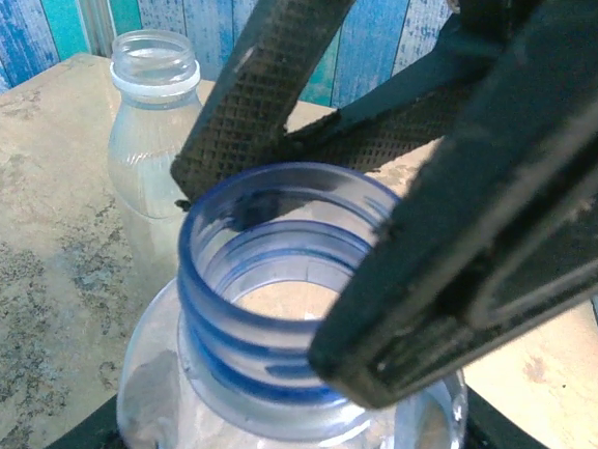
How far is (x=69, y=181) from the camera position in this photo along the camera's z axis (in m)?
0.408

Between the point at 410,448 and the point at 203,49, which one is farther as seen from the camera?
the point at 203,49

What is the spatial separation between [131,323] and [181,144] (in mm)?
166

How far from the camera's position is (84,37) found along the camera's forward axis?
2.128ft

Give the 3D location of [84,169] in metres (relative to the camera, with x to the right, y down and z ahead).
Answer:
(-0.228, -0.058, 0.425)

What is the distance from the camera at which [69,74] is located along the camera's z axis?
576 mm

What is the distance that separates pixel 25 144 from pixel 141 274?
0.287m

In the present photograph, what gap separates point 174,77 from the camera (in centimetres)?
18.3

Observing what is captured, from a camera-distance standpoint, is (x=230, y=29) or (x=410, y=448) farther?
(x=230, y=29)

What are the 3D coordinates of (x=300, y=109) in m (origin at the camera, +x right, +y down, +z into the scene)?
(0.001, -0.160, 0.565)

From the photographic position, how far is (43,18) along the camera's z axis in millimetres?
569

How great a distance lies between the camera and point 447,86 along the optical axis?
8.7 cm

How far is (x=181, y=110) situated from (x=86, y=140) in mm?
333

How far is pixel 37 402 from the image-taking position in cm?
25.3

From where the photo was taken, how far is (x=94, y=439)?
2.28 inches

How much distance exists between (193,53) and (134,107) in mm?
38

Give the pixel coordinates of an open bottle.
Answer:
(268, 324)
